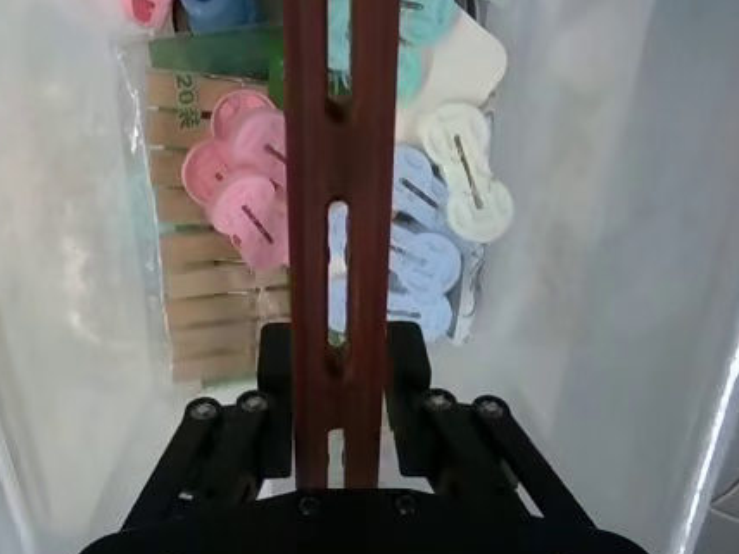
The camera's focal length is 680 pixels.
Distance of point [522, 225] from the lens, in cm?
Roughly 33.5 centimeters
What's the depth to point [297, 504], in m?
Roughly 0.122 meters
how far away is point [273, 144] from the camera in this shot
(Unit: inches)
Roughly 9.7 inches
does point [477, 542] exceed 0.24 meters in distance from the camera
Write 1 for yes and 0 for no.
0
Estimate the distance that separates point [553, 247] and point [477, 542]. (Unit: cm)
Roughly 24.7 centimeters
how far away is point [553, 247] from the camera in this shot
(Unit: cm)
Roughly 34.6 centimeters
